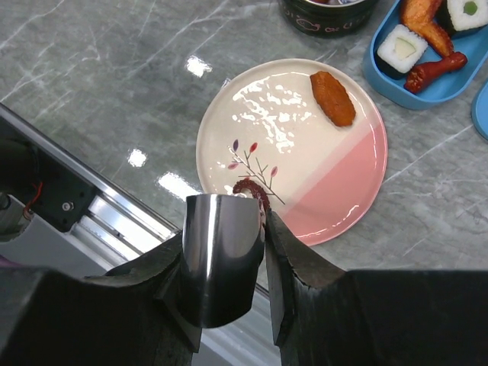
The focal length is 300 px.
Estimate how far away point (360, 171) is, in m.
0.327
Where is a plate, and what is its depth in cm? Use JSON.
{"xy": [264, 130], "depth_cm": 34.1}
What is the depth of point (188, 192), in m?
0.358
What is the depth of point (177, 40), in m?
0.361
